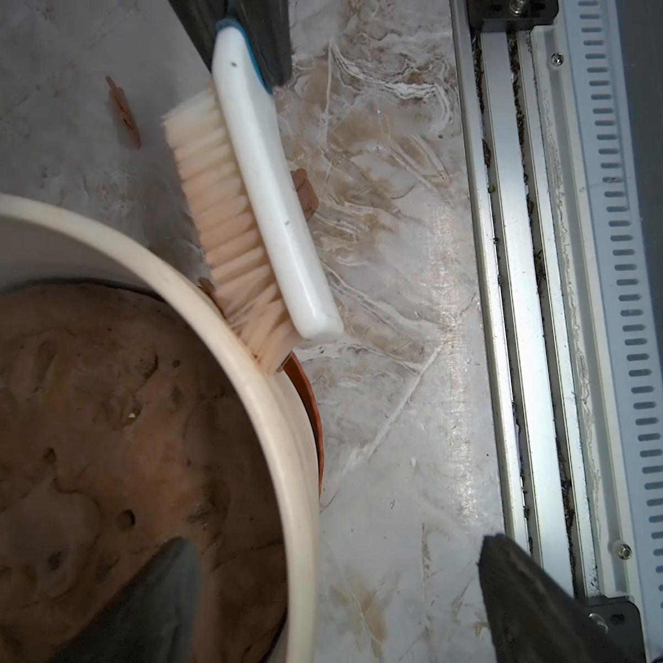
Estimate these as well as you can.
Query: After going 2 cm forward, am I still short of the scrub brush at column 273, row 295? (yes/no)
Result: yes
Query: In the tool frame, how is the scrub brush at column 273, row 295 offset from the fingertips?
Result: It's 20 mm left, 51 mm up and 39 mm forward in the gripper's frame.
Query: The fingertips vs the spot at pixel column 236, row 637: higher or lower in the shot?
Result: The fingertips are higher in the shot.
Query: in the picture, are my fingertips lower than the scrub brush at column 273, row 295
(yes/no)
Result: Yes.
